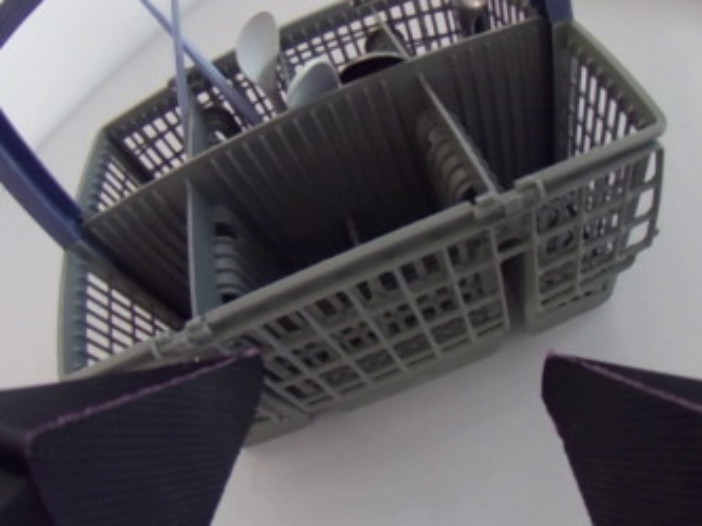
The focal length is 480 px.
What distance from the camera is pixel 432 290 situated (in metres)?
0.15

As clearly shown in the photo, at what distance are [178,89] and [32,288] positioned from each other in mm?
300

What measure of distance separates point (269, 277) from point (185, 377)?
5.04 inches

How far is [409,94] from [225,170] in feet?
0.26

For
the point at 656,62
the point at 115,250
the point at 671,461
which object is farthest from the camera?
the point at 656,62

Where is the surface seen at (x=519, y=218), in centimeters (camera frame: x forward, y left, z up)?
(13.4, -4.9, 1.3)

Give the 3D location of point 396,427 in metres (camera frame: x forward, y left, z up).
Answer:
(0.218, -0.020, -0.078)

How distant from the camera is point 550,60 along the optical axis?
6.74 inches

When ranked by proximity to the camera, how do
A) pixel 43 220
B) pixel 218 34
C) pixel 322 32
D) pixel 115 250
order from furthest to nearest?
pixel 218 34 > pixel 322 32 > pixel 115 250 > pixel 43 220

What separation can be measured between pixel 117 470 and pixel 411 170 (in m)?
0.17

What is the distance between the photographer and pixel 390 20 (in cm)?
22.0

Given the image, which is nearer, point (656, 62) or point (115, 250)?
point (115, 250)

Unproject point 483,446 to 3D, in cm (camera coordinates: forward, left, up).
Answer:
(19.9, -5.8, -8.4)

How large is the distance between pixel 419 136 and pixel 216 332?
0.356 ft

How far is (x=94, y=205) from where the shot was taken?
206mm

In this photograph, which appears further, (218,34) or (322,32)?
(218,34)

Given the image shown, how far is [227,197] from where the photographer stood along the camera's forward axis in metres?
0.19

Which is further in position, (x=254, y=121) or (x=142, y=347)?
(x=254, y=121)

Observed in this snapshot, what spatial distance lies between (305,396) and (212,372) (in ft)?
0.33

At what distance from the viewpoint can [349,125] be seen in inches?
7.13

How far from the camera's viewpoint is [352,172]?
199 millimetres

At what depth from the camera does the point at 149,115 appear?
0.754 ft

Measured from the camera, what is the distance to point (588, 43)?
0.14 m
